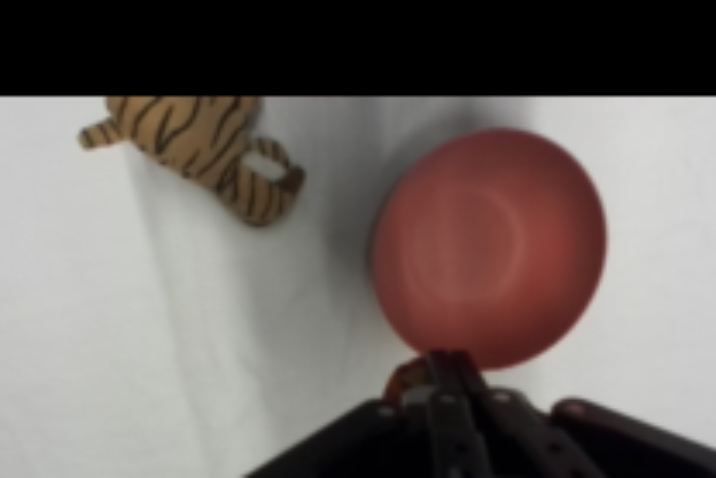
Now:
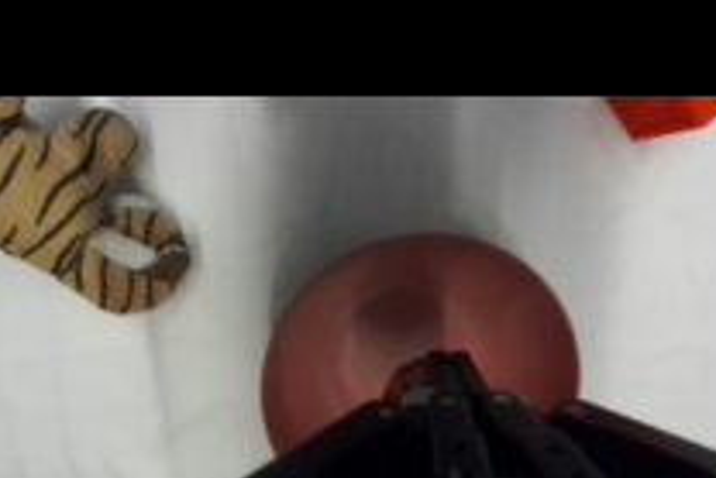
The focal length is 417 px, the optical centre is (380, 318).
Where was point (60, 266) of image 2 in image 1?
[222, 181]
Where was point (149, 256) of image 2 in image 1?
[281, 171]
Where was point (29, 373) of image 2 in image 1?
[177, 283]
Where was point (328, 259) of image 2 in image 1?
[401, 176]
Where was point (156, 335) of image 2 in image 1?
[272, 246]
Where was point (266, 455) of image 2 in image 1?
[359, 341]
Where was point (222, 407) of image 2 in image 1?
[323, 303]
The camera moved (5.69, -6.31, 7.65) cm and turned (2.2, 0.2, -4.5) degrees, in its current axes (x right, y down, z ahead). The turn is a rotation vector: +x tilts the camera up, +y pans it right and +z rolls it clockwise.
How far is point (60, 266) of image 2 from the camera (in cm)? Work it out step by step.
In image 1: (222, 181)
Lens distortion: small
Corrected for the turn = (222, 181) rotated by (-2.2, -0.2, 4.5) degrees = (233, 187)
Shift in x = 233 - 60 = 173 px
Pixels from centre = 233 - 380 = -147 px
Depth = (focal length × move right - pixels from centre × move ahead) / shift = (417 × 5.69 - (-147) × 7.65) / 173 = (2372.73 - (-1124.55)) / 173 = 3497.28 / 173 = 20.2 cm
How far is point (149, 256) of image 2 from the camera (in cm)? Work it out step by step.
In image 1: (281, 171)
Lens distortion: small
Corrected for the turn = (281, 171) rotated by (-2.2, -0.2, 4.5) degrees = (292, 181)
Shift in x = 292 - 149 = 143 px
Pixels from centre = 292 - 380 = -88 px
Depth = (focal length × move right - pixels from centre × move ahead) / shift = (417 × 5.69 - (-88) × 7.65) / 143 = (2372.73 - (-673.2)) / 143 = 3045.93 / 143 = 21.3 cm
